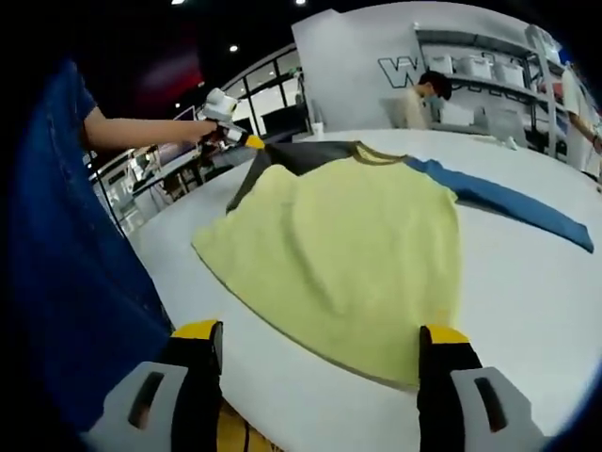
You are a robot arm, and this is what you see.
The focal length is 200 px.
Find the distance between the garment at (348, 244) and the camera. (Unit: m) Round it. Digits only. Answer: 0.21
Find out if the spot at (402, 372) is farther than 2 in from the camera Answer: Yes.
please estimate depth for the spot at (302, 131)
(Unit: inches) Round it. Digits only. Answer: 103
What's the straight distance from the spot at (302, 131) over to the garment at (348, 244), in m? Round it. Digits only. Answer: 2.86
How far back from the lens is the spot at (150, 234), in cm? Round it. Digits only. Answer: 42
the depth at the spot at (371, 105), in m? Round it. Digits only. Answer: 2.21
